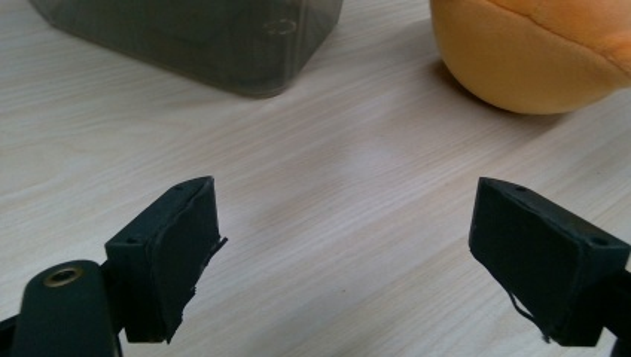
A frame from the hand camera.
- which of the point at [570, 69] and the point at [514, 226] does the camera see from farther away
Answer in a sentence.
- The more distant is the point at [570, 69].
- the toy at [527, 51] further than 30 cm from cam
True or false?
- False.
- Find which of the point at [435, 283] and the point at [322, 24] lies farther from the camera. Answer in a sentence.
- That's the point at [322, 24].
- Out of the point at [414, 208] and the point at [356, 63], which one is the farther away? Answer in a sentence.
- The point at [356, 63] is the farther one.
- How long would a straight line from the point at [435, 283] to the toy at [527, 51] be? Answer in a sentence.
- I get 13 cm.
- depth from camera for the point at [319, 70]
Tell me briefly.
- Maybe 22 cm.
